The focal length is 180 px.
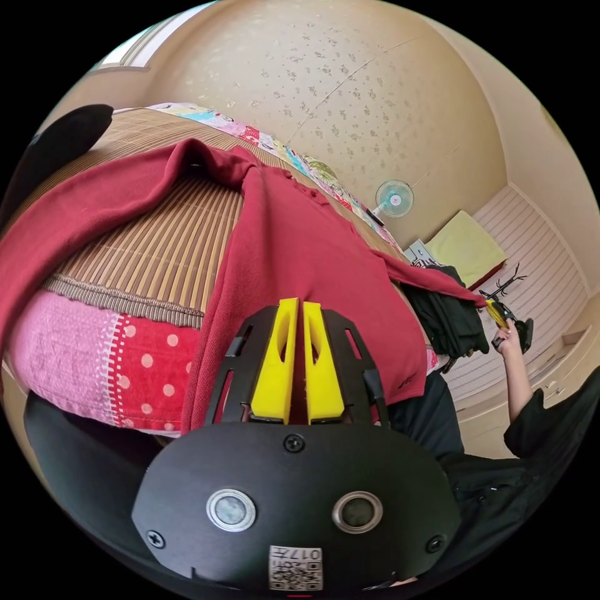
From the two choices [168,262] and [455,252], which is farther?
[455,252]

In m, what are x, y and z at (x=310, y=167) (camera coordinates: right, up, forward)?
(0.060, 1.050, 1.106)

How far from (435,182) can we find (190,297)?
2609mm

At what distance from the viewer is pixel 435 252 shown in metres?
2.067

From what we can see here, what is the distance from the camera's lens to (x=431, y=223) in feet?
6.482

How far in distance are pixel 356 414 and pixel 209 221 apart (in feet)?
0.755

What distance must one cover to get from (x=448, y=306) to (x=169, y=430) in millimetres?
758

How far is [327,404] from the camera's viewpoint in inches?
2.53

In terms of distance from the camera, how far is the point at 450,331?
487mm

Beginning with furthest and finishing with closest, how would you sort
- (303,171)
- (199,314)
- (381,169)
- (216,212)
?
(381,169)
(303,171)
(216,212)
(199,314)

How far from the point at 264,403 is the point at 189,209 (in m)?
0.226

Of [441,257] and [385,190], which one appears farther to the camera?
[441,257]

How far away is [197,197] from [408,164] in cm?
214.5

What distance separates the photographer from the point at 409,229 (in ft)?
6.738

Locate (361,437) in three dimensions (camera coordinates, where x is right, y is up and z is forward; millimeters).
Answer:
(20, -43, 47)

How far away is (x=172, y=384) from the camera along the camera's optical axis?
9.2 cm

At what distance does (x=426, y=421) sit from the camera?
359 mm

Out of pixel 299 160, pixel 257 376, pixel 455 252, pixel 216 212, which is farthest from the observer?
pixel 455 252

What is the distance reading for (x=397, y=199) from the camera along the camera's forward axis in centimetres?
136.9

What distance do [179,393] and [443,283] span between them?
729mm

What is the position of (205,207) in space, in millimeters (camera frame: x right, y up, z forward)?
(-127, 128, 191)

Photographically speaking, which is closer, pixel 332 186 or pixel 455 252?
pixel 332 186

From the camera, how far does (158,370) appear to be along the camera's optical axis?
0.287 ft
